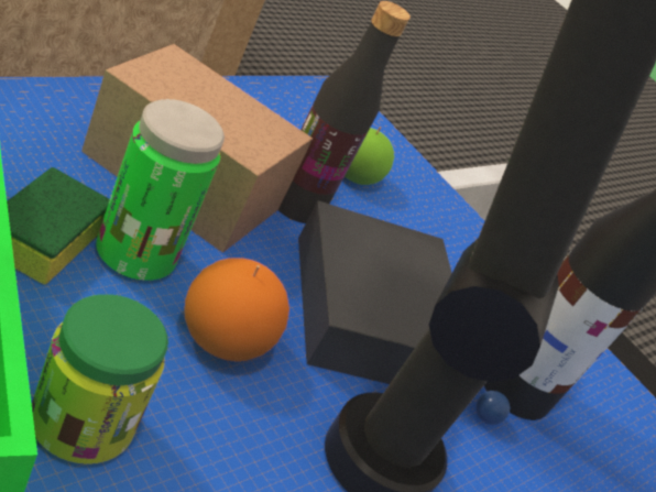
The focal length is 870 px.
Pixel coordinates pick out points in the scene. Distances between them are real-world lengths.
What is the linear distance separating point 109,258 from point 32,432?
0.941ft

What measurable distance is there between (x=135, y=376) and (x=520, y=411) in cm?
40.1

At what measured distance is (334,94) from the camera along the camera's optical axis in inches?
31.59

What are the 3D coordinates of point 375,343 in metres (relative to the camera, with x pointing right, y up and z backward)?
(0.040, -0.082, -0.721)

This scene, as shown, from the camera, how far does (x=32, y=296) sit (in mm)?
665

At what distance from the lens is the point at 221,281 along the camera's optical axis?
2.161 feet

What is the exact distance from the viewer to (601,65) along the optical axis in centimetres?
45.6

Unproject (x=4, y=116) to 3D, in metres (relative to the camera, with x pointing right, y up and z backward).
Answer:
(-0.304, 0.122, -0.814)

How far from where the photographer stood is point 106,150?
0.807 meters

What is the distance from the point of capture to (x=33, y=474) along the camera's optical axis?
55.4 centimetres

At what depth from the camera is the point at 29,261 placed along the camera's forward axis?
2.190 feet

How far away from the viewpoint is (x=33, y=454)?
42.9cm

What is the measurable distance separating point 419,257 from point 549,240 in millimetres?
319

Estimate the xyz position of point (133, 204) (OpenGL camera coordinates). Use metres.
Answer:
(-0.151, 0.033, -0.674)

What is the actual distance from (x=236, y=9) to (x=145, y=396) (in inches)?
83.86

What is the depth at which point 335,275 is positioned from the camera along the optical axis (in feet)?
2.477
